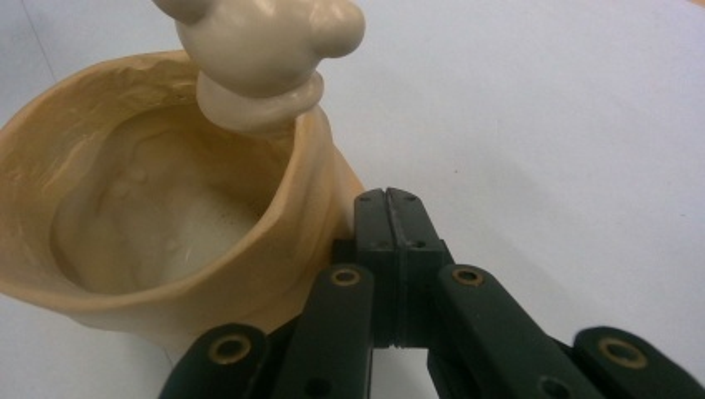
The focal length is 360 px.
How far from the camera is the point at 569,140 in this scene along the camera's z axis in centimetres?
15.6

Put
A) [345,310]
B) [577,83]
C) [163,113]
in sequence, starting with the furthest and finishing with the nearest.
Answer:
[577,83] > [163,113] > [345,310]

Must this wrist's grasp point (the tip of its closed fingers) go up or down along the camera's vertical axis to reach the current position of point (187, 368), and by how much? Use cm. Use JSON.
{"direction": "down", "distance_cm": 1.8}

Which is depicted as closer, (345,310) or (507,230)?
(345,310)

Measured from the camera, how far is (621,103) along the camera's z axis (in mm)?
162

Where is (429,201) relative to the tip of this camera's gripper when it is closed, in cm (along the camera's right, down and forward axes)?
(2.3, -0.5, 3.6)

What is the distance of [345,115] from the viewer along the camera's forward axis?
0.174 metres

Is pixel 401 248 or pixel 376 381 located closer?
pixel 401 248

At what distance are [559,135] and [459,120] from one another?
4.3cm

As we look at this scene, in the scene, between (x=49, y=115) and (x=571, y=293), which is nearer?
(x=49, y=115)

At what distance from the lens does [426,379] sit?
0.386ft

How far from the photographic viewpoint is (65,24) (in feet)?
0.772

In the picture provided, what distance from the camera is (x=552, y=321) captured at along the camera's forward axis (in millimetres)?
123

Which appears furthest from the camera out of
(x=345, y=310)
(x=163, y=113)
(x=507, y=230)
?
(x=507, y=230)

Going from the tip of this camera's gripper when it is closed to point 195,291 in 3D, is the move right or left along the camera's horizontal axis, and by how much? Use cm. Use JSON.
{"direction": "left", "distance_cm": 3.4}

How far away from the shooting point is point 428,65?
18.5 cm

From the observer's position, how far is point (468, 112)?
0.552ft

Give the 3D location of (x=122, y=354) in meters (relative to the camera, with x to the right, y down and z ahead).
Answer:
(-0.085, 0.058, 0.133)

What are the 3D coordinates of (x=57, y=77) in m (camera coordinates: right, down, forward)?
(-0.174, -0.072, 0.211)

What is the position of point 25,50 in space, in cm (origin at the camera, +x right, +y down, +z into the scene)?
(-20.4, -9.3, 22.5)

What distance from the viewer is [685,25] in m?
0.181

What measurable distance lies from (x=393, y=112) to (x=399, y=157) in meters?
0.026

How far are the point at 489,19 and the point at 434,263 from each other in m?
0.174

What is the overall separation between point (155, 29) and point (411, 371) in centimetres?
24.1

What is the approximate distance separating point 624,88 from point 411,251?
156mm

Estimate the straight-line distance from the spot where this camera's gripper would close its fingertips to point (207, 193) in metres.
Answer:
0.060

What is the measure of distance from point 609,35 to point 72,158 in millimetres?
234
